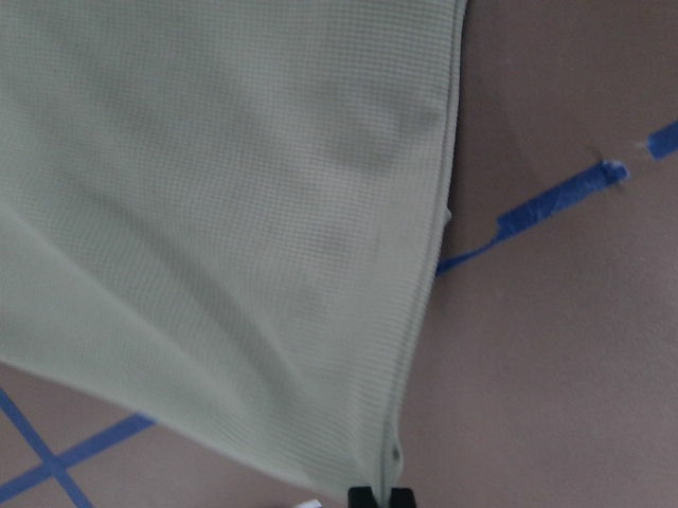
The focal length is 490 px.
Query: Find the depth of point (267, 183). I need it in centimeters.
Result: 20.5 centimeters
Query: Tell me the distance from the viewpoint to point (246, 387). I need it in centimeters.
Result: 20.9 centimeters
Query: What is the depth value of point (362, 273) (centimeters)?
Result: 20.3 centimeters
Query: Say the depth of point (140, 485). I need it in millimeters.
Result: 266 millimeters
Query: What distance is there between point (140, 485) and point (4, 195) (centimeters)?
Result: 16.5 centimeters
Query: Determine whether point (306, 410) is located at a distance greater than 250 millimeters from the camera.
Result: Nope
